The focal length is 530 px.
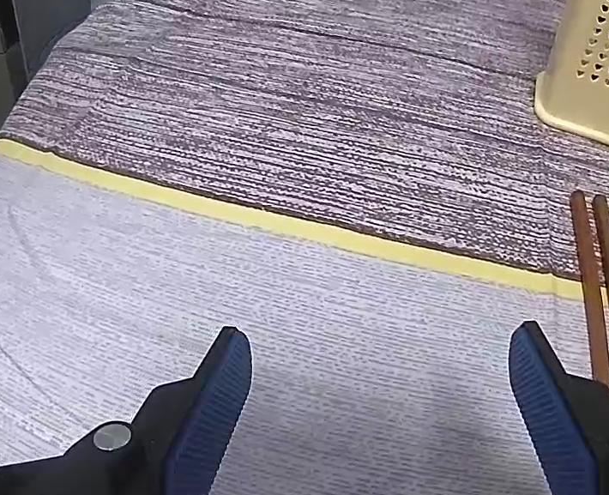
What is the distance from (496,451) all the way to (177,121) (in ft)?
0.71

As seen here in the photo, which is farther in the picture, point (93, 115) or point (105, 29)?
point (105, 29)

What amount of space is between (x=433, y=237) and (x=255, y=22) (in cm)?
21.1

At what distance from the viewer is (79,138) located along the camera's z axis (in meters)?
0.26

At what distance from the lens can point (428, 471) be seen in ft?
0.52

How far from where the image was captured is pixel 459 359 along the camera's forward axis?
186mm

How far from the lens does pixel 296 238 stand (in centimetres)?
22.1

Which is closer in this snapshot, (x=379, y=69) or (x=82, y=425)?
(x=82, y=425)

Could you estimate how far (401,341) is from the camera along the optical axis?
0.19m

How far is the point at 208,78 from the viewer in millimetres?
292

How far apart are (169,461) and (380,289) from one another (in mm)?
137

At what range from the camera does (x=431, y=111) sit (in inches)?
11.04

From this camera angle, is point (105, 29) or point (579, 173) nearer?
point (579, 173)

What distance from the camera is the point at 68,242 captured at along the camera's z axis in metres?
0.21

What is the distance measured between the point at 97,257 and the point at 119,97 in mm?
115

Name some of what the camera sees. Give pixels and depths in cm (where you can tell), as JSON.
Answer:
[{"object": "yellow band", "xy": [243, 211]}, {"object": "round table", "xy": [294, 69], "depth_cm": 30.1}, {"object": "chopsticks", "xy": [607, 275], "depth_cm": 20.8}]

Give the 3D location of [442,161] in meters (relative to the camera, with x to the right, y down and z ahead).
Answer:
(0.068, -0.043, 0.254)

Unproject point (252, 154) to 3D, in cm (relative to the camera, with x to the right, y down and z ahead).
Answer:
(-2.6, -4.4, 25.3)
